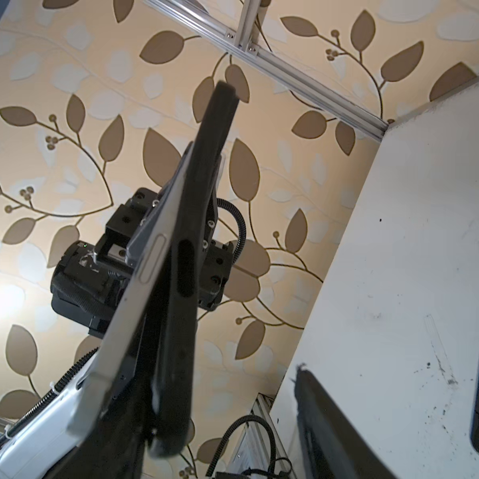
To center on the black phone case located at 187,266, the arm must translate left.
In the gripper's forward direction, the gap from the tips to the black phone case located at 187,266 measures 0.5 in.
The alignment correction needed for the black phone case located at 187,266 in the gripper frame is 0.4 in to the left and 1.6 in up.
